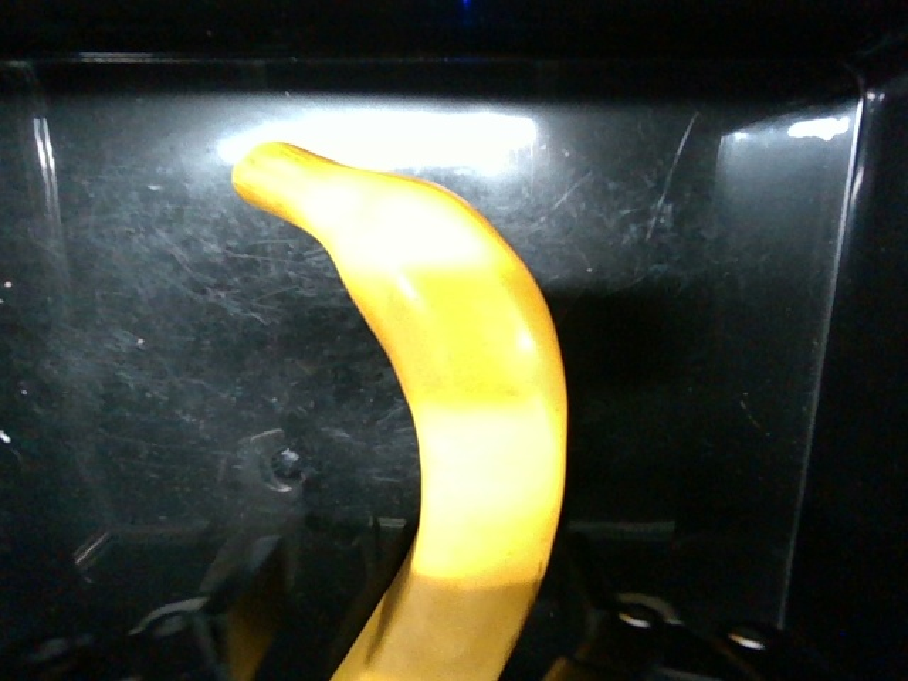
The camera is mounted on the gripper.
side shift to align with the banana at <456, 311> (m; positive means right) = 0.01
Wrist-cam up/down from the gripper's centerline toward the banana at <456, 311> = up
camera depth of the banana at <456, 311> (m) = 0.12
